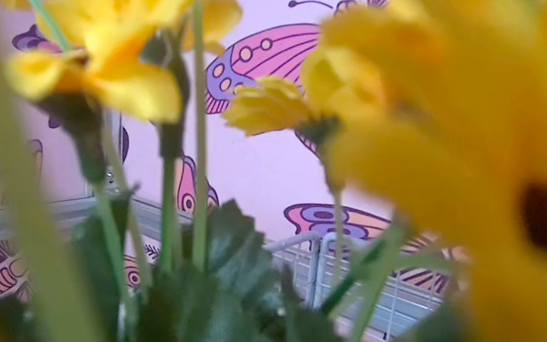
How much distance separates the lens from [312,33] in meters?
0.462

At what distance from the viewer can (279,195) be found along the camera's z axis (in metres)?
0.485

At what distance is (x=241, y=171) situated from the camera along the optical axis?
0.511 m

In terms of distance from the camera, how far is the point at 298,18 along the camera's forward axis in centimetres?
46.9

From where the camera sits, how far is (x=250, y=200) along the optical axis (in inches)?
19.94

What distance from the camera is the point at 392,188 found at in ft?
0.219
